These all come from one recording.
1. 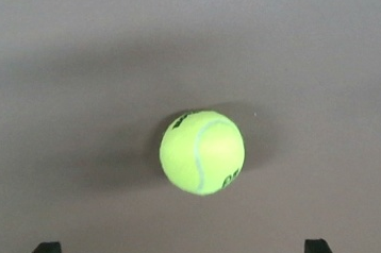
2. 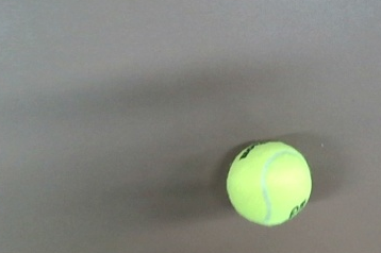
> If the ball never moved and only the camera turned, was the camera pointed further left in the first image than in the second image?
No
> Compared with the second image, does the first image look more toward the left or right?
Right
